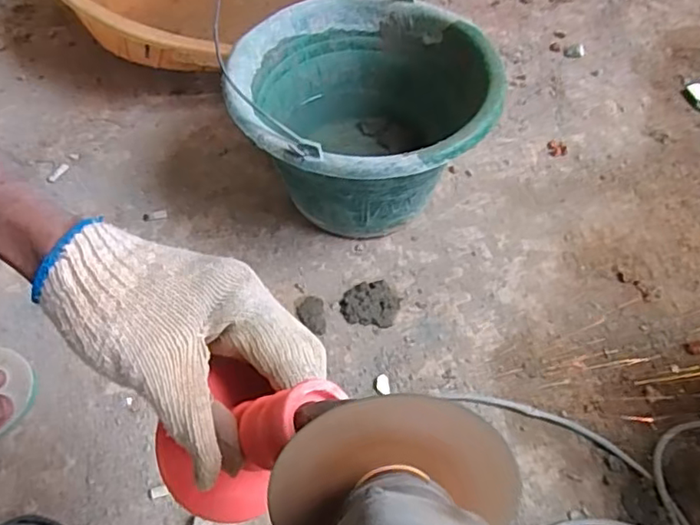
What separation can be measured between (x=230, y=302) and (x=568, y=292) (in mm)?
472

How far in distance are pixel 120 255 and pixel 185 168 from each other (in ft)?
1.508

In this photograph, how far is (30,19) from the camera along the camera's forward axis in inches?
33.16

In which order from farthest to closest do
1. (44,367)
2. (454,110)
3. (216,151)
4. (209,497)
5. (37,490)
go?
(216,151)
(454,110)
(44,367)
(37,490)
(209,497)

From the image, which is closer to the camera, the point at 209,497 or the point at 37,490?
the point at 209,497

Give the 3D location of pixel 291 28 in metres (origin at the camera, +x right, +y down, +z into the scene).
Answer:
(-0.064, -0.248, 0.640)

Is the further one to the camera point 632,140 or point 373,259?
point 632,140

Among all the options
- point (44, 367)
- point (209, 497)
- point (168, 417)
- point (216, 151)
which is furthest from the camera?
point (216, 151)

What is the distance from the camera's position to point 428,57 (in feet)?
2.147

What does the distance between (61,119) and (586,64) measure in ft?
2.283

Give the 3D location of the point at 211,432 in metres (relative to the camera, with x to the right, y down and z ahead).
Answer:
(-0.060, 0.073, 0.258)

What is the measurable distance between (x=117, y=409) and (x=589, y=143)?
626 mm

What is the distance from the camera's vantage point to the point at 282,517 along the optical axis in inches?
8.97

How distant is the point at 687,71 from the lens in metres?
0.840

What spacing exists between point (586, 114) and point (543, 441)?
0.437m

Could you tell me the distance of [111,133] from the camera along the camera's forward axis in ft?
2.441

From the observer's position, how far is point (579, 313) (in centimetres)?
64.3

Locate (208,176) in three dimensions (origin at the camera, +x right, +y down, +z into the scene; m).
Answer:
(-0.172, -0.104, 0.720)

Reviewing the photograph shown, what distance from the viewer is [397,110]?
2.289 feet

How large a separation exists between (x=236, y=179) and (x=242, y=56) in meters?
0.167

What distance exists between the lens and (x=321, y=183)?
586 mm

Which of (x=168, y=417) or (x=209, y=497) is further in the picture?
(x=209, y=497)

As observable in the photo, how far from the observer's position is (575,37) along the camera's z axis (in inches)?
34.29
